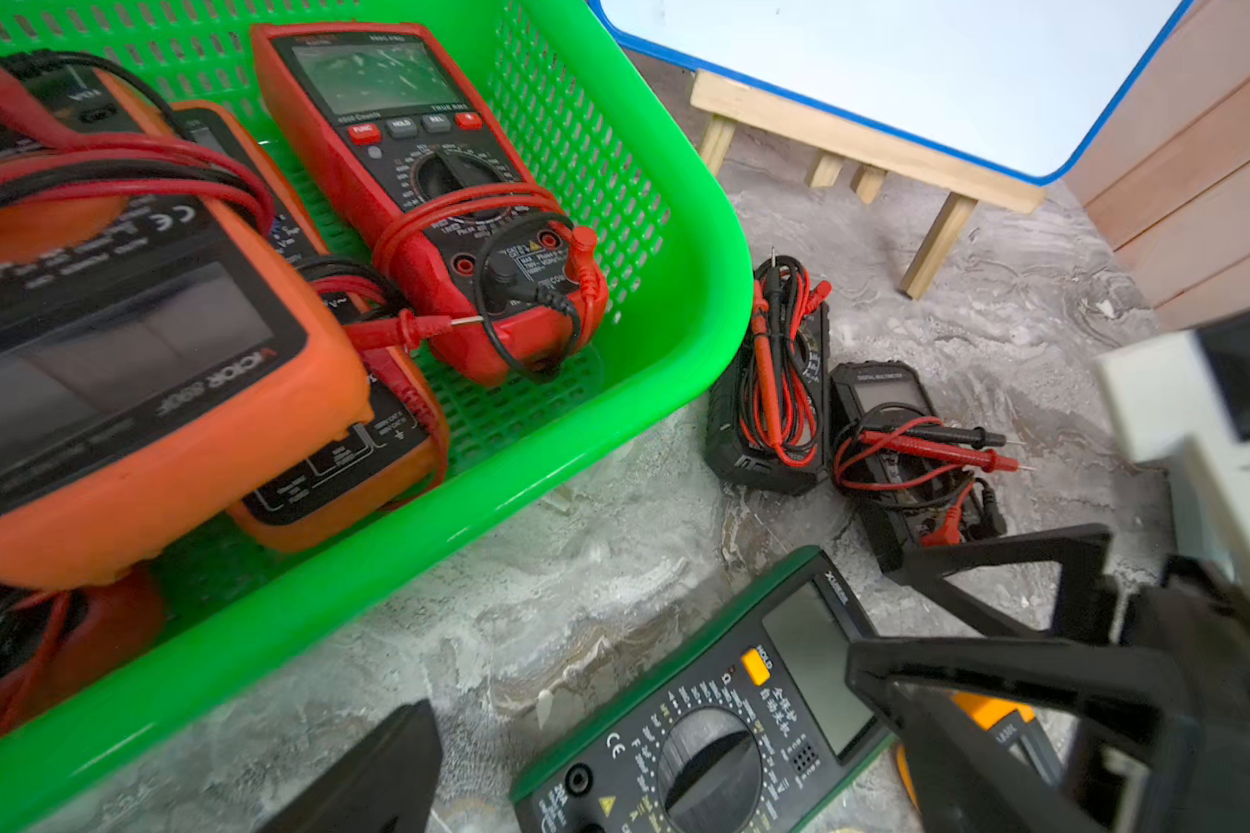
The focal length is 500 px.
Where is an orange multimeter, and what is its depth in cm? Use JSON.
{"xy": [166, 370], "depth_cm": 11.7}
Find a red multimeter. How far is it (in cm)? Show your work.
Pixel: (389, 125)
Endpoints: (328, 23), (560, 360)
Apparent span = sqrt((560 - 328)**2 + (360 - 23)**2) = 409 px
Actual span ~ 17.3 cm
Distance = focal length * actual span / apparent span = 500 * 17.3 / 409 = 21.1 cm
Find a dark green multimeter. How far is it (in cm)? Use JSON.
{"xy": [701, 766], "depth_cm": 19.4}
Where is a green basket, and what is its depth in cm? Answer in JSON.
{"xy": [597, 137], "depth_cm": 21.7}
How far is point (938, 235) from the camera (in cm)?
32.6
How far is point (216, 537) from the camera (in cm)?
18.7
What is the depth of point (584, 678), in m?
0.216
